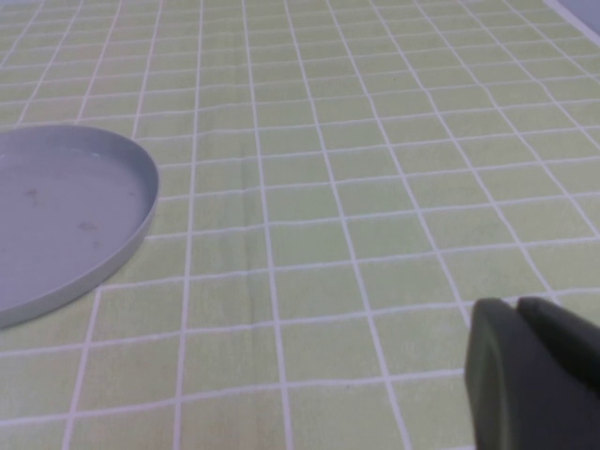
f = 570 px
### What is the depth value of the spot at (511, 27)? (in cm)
61.0

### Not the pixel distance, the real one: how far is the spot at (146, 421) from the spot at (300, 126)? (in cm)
27.9

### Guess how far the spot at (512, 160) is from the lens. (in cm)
42.1

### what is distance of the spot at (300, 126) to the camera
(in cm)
47.0

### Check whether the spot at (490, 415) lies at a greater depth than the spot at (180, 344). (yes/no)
No

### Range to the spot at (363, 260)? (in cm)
34.5

